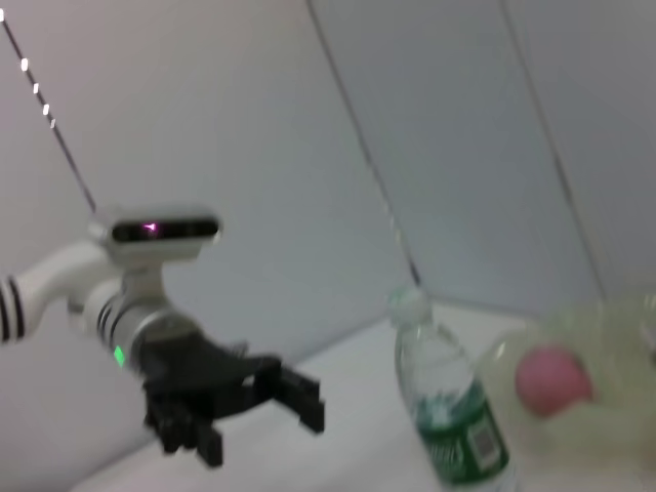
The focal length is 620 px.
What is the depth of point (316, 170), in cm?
94.4
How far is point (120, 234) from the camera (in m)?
0.480
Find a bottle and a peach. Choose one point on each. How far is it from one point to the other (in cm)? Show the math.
Bottle: pixel (443, 415), depth ≈ 44.0 cm
Peach: pixel (552, 376), depth ≈ 51.7 cm
Offset in the image plane ≈ 10.4 cm
Depth offset = 51.7 - 44.0 = 7.7 cm
Straight-line distance = √(offset in the image plane² + depth offset²) = √(10.4² + 7.7²) = 12.9 cm
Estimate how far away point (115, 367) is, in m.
0.854
